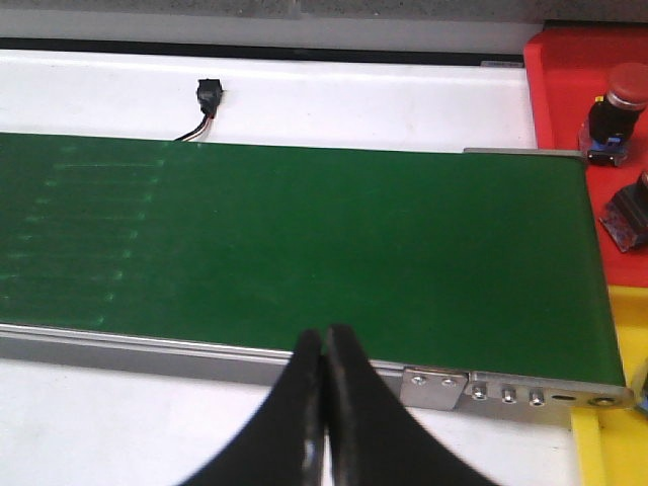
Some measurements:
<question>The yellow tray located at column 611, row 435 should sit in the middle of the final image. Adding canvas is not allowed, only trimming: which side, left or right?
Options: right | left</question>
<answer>left</answer>
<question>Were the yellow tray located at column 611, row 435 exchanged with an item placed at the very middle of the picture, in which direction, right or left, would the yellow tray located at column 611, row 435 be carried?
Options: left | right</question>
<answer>left</answer>
